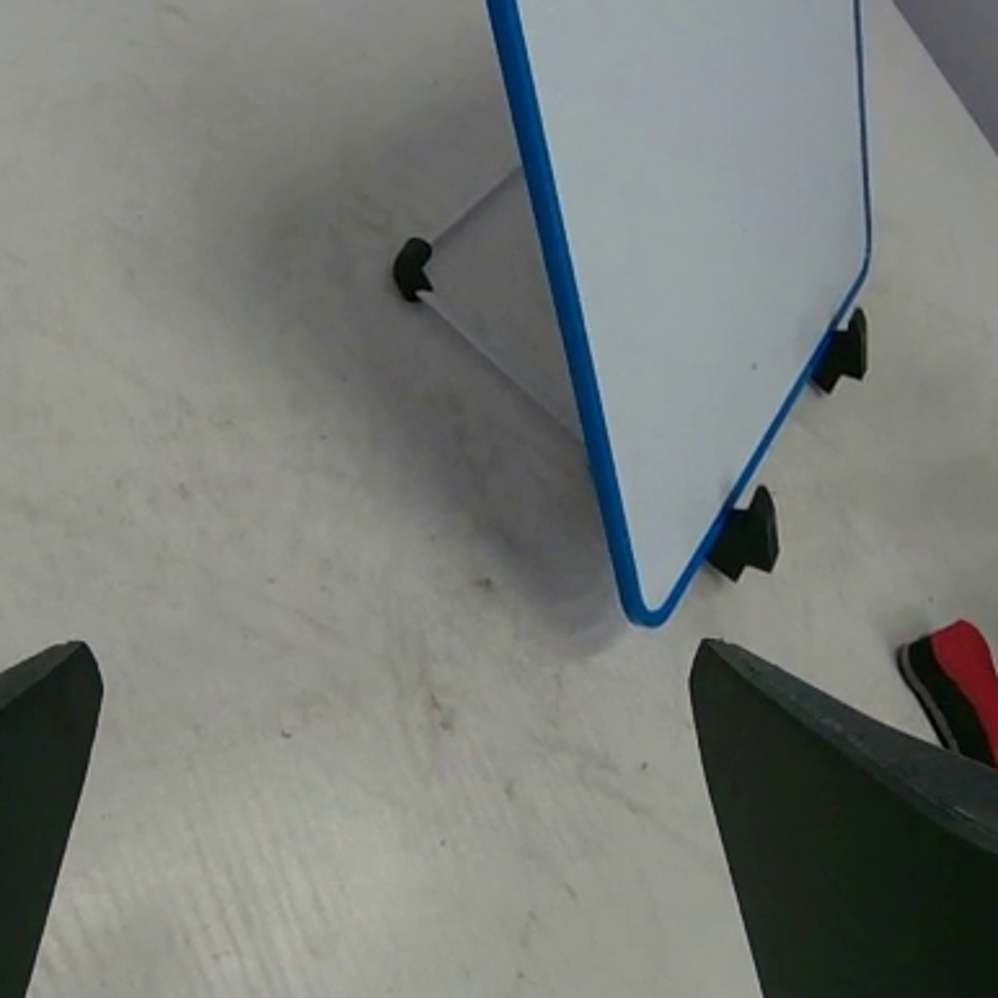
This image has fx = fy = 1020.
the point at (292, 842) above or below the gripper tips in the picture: Below
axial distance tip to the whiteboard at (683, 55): 235 millimeters
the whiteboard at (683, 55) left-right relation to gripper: Right
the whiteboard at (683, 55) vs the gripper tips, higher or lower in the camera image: Higher
